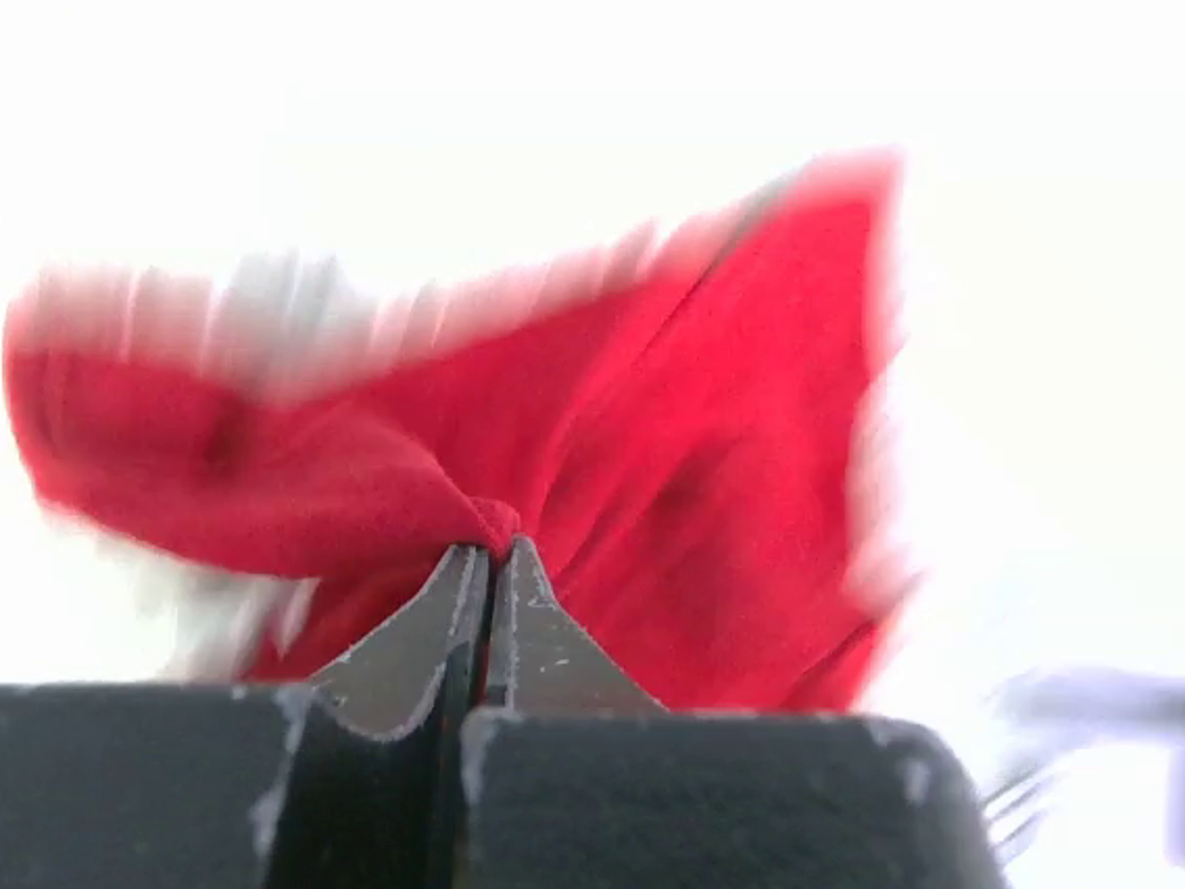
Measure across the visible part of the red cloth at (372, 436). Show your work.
True size ≈ 35.2 cm
Opposite edges: (17, 436), (850, 436)
Size in pixels = 850 - 17 = 833 px
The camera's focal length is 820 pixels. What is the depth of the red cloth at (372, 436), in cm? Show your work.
Distance = focal length × true size / size in pixels = 820 × 35.2 / 833 = 34.7 cm
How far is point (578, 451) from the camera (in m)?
0.333
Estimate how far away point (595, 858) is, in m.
0.030
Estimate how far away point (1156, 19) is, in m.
0.524
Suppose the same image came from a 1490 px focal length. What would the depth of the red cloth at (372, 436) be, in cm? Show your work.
Distance = focal length × true size / size in pixels = 1490 × 35.2 / 833 = 63.0 cm
